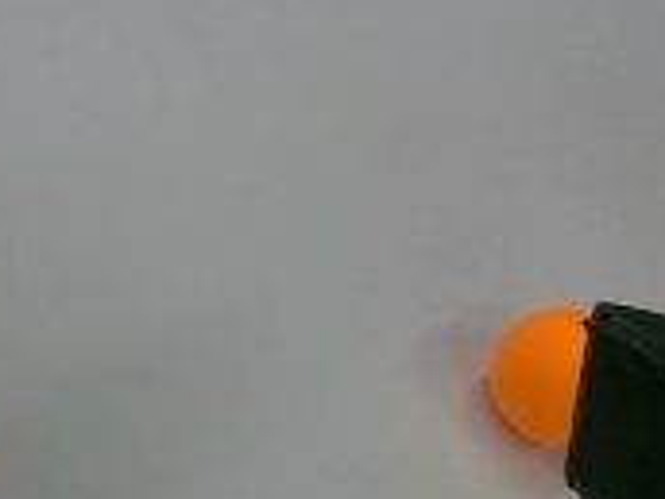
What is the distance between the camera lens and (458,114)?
1.201 feet

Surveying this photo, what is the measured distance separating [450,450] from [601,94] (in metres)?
0.220

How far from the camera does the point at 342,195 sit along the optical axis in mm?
310

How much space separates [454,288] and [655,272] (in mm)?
87

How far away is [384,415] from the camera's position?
0.253 m

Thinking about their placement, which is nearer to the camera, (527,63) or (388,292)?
(388,292)

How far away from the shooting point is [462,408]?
0.871 ft

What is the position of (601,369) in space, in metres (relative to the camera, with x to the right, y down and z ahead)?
(0.024, 0.011, 0.085)

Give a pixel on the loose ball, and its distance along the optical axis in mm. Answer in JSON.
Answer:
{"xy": [535, 377], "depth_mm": 246}

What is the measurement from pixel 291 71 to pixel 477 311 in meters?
0.124

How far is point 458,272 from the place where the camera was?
30.4 cm

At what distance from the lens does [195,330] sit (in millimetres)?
248

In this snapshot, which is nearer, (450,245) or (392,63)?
(450,245)

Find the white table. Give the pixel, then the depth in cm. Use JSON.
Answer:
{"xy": [257, 125], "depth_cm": 31.8}

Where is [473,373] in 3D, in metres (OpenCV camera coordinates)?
(0.042, 0.039, 0.276)

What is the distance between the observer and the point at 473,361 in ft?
0.917

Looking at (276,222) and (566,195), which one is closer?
(276,222)

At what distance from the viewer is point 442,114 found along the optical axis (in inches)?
14.28
